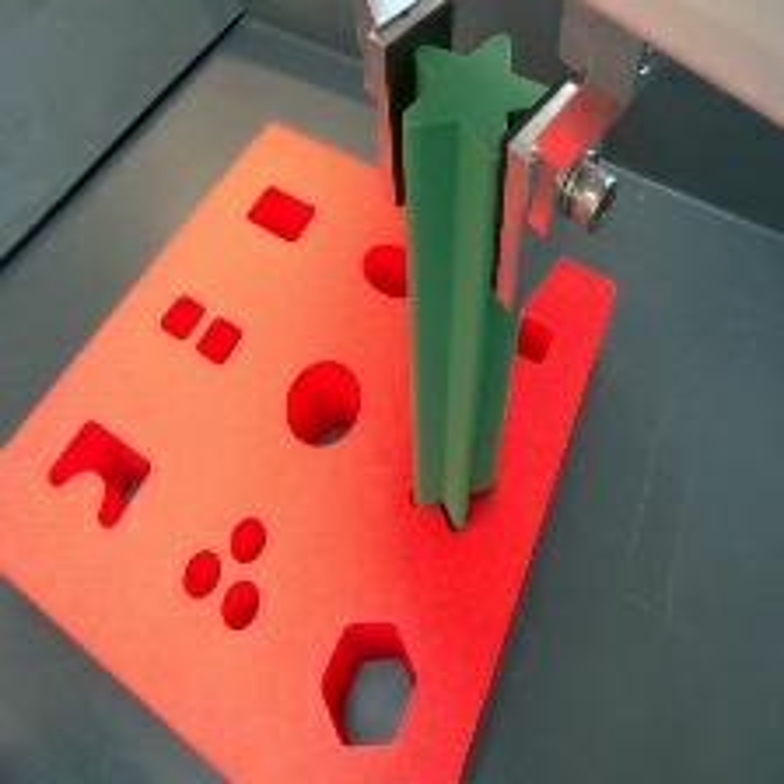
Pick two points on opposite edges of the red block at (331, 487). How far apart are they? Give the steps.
Real span ≈ 22.4 cm
Edges: (76, 364), (520, 579)
Span in pixels = √((520 − 76)² + (579 − 364)²) = 493 px
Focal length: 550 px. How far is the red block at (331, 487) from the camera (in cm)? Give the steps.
Distance = focal length × real span ÷ span in pixels = 550 × 22.4 ÷ 493 = 25.0 cm
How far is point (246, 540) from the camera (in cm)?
23.4
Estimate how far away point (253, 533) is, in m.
0.235
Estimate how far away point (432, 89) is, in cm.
13.0
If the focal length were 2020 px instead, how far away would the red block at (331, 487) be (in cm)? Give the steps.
Distance = focal length × real span ÷ span in pixels = 2020 × 22.4 ÷ 493 = 91.8 cm
